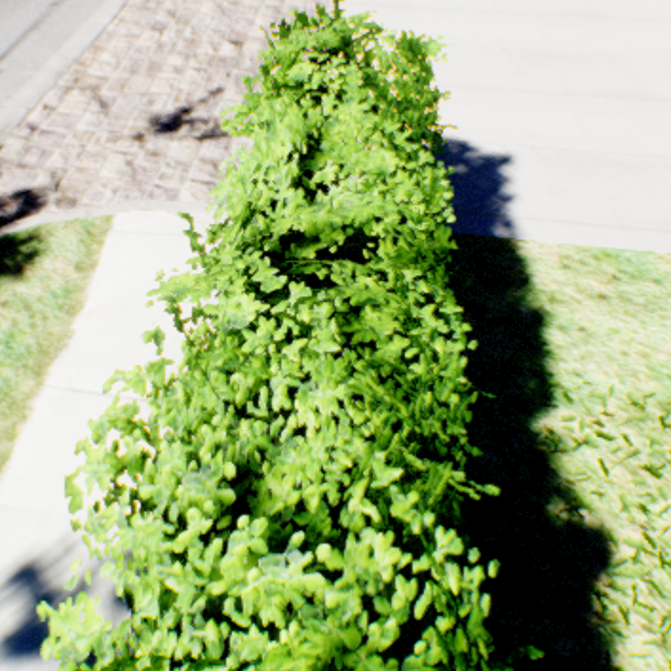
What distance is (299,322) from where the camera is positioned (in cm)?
247

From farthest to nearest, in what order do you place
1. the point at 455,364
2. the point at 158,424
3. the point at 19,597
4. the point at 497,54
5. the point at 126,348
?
the point at 497,54 > the point at 126,348 > the point at 19,597 > the point at 455,364 > the point at 158,424

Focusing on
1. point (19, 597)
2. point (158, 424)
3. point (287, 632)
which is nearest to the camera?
point (287, 632)

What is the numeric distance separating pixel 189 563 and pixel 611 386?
141 inches

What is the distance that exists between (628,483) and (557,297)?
5.16 feet

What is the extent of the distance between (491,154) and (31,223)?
457cm

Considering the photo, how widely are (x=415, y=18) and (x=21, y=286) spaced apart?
276 inches

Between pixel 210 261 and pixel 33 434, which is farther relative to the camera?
pixel 33 434

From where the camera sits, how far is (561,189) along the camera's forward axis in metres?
6.04

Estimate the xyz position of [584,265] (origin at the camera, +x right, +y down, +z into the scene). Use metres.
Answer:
(2.04, -0.62, 5.35)

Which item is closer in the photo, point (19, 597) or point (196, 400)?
point (196, 400)

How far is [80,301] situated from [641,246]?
4707 millimetres

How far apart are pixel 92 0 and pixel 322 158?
788cm

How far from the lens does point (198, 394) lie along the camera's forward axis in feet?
7.00

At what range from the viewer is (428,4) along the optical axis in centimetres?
908

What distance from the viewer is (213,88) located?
22.6ft

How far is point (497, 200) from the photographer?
585cm

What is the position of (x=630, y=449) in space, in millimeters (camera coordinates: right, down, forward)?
(1820, 686, 4212)

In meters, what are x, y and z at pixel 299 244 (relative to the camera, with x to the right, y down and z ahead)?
(-0.18, -0.44, 2.85)

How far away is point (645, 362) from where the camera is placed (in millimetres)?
4704

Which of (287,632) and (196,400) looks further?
(196,400)

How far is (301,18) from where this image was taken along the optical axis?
402 cm

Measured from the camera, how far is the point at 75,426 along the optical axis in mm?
3776
